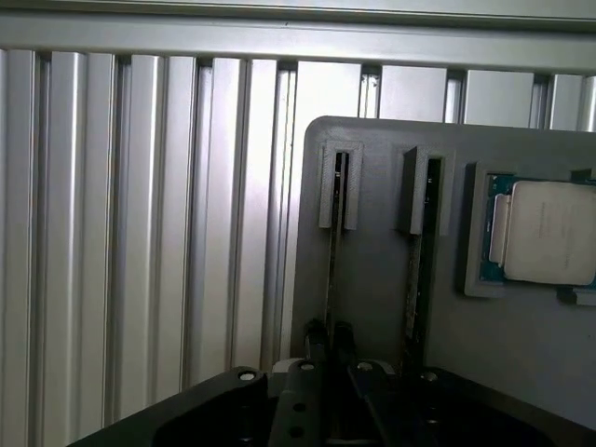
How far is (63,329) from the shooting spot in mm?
184

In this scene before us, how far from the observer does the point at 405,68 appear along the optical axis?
17.0cm

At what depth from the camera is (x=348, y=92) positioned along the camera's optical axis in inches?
6.76

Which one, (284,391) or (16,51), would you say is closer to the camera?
(284,391)

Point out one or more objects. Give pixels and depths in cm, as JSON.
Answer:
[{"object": "grey holder", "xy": [373, 280], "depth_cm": 16.6}, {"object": "ram", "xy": [333, 242], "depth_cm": 16.2}]

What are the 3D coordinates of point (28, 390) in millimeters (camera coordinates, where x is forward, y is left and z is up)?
(186, 138, -83)

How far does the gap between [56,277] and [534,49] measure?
25.5 centimetres

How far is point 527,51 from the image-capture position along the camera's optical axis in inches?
6.59

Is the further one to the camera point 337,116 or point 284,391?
point 337,116

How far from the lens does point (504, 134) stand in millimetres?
162

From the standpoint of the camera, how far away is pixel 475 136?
0.533 feet

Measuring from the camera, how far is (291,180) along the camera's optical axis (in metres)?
0.176

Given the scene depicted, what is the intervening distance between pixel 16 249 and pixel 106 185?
57 mm

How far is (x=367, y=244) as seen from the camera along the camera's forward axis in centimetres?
16.5

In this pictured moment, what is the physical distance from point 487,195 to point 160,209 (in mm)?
150

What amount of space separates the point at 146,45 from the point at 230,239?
0.102 m

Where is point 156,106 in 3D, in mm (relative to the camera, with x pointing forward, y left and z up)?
(177, 68, 59)
